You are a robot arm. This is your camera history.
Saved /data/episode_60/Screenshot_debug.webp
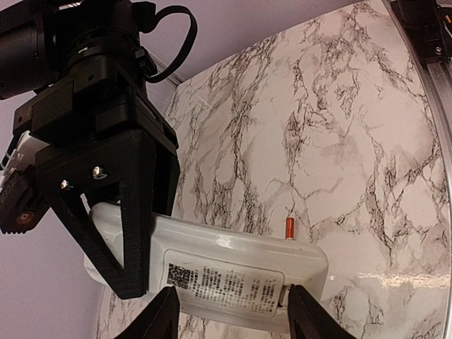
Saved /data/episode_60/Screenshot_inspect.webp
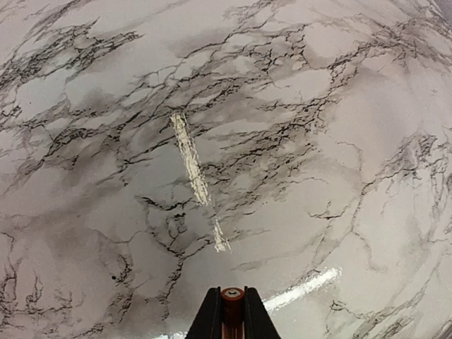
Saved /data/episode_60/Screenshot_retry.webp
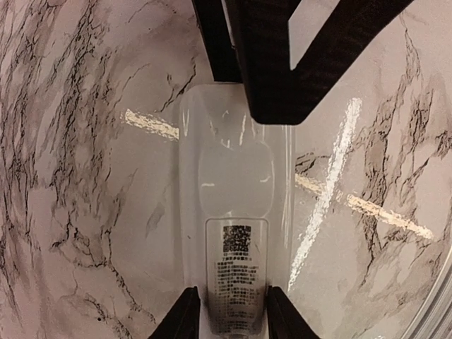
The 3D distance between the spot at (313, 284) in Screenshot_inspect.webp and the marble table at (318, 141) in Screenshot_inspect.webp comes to ten centimetres.
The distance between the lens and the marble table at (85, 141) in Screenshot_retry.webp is eleven centimetres.
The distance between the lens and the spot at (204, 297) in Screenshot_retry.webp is nine centimetres.
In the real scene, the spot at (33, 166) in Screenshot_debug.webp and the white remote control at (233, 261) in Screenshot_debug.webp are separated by fourteen centimetres, point to point.
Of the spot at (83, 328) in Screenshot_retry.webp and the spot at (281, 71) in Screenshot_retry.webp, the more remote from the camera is the spot at (83, 328) in Screenshot_retry.webp.
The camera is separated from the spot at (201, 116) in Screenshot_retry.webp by nine centimetres.
